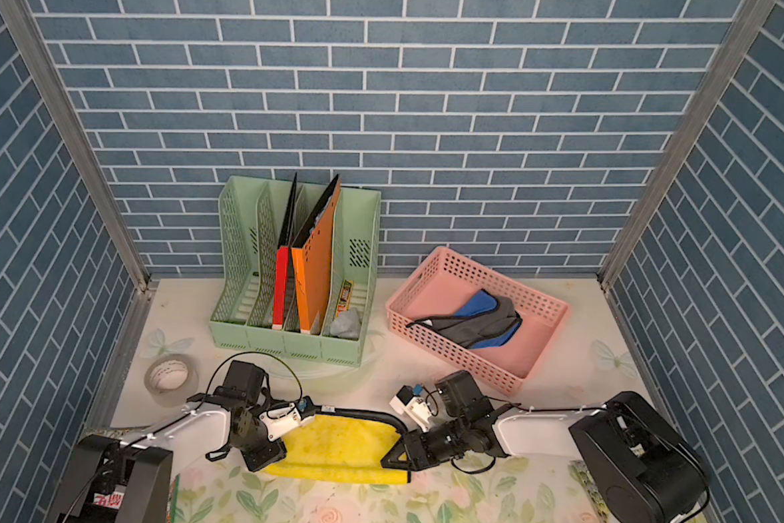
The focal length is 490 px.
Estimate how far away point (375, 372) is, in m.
1.05
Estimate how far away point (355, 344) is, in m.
1.01
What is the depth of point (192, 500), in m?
0.88
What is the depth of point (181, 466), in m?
0.56
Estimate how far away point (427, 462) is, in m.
0.81
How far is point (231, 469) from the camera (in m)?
0.91
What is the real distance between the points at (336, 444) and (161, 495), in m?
0.49
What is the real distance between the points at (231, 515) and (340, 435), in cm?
24.2
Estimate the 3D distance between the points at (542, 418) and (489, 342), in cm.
41.9
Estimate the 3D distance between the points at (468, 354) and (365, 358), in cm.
22.2
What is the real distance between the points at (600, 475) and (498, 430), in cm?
18.9
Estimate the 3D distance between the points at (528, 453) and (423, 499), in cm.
28.0
